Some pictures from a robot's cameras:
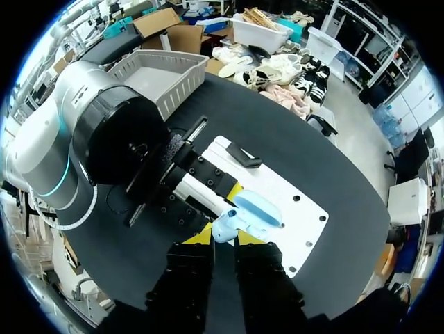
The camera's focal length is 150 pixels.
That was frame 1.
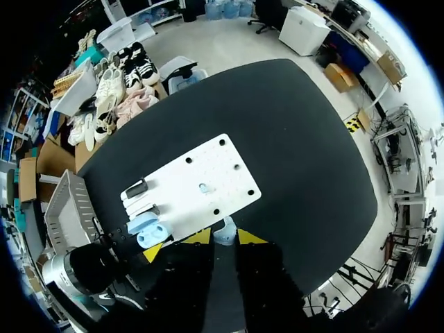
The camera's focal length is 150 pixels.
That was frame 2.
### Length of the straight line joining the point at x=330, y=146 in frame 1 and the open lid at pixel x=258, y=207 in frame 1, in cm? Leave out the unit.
32.8

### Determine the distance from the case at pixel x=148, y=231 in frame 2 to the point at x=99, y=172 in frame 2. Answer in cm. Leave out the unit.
31.1

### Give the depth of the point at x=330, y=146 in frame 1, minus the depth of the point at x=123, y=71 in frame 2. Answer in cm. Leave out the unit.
-23.9

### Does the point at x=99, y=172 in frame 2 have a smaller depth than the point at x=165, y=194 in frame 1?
No.

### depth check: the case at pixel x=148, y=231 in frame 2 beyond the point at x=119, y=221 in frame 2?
No.

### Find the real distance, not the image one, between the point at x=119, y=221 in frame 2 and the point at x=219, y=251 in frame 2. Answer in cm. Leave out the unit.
26.4

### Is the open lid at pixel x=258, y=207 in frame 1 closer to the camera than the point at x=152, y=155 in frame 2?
Yes.

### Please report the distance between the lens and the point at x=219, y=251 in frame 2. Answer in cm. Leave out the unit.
29.0

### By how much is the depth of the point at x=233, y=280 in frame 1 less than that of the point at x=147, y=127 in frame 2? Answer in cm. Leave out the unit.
9.5

